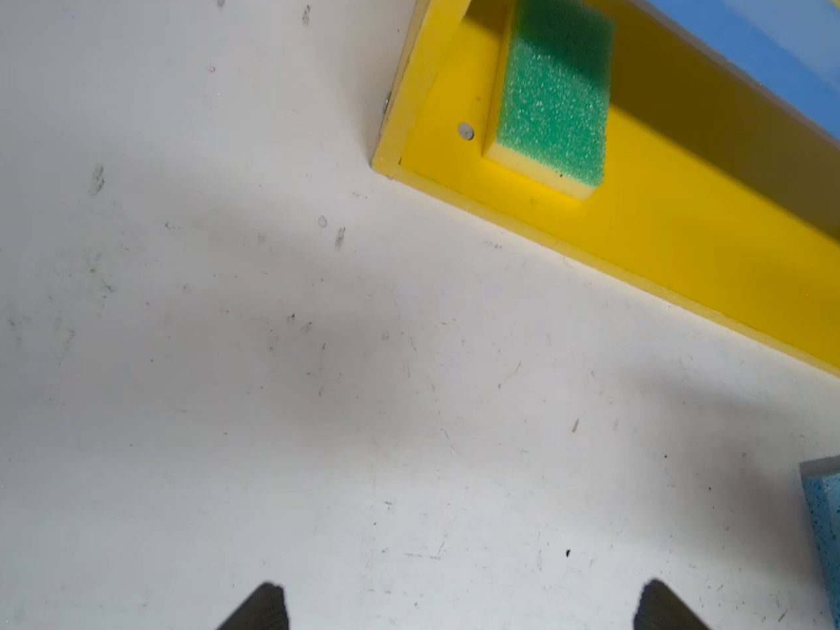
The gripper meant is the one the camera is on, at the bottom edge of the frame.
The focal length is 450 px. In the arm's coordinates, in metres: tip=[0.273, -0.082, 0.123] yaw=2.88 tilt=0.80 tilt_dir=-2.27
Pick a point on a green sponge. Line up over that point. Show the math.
Green sponge: at (554, 85)
Where the gripper would land: (350, 532)
Error right in the picture ≈ 0.095 m
Error up in the picture ≈ 0.221 m
Picture right, in the arm's axes = (cos(yaw), sin(yaw)) = (cos(2.88), sin(2.88)) = (-0.966, 0.259)
Picture up, in the arm's axes = (-sin(yaw), cos(yaw)) = (-0.259, -0.966)
Move = error right * picture right + error up * picture up = 0.095 * (-0.966, 0.259) + 0.221 * (-0.259, -0.966) = (-0.149, -0.189) m
Target = tip + move = (0.273, -0.082) + (-0.149, -0.189) = (0.124, -0.271) m
Distance to move = sqrt((-0.149)^2 + (-0.189)^2) = 0.241 m
Lined up already (within 0.02 m)? 0.241 >= 0.02, so no
